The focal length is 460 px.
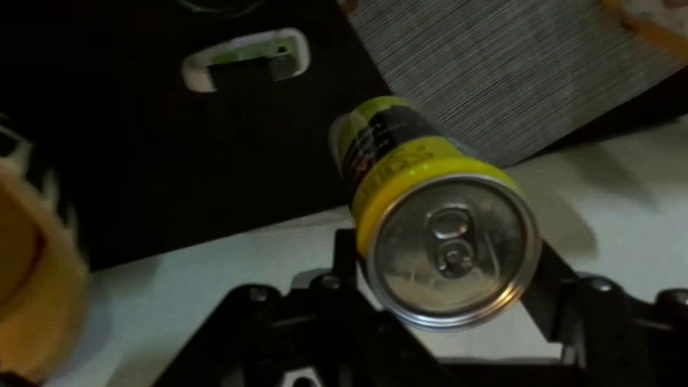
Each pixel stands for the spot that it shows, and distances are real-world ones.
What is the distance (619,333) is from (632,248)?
416 millimetres

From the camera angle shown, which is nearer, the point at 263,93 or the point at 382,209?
the point at 382,209

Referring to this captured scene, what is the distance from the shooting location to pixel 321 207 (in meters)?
0.514

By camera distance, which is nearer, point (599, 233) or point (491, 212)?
point (491, 212)

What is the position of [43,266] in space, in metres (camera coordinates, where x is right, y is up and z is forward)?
(-0.265, -0.065, 0.407)

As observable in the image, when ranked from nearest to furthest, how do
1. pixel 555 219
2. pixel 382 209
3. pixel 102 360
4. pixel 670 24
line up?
1. pixel 382 209
2. pixel 670 24
3. pixel 102 360
4. pixel 555 219

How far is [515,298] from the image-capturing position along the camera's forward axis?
0.155m

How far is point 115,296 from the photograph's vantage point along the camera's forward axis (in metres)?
0.479

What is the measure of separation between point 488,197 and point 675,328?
59mm

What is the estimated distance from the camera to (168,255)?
50.9cm

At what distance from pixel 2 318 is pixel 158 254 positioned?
0.482 feet

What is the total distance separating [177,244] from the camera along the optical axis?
51.2 cm

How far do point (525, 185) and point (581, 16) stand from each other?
0.575ft

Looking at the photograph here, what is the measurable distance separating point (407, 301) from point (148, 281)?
1.329 ft

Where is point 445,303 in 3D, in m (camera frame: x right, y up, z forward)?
(0.035, -0.038, 0.156)

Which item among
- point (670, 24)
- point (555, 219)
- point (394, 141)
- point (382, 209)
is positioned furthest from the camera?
point (555, 219)

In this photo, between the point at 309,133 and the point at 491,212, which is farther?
the point at 309,133

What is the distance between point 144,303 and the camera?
466mm

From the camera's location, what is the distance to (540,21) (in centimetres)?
44.3

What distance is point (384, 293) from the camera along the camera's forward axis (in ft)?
0.501

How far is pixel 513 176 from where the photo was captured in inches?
20.24

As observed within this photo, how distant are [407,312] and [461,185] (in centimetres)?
4.7

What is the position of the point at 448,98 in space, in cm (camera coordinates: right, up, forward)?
(10.6, 9.7, 47.0)
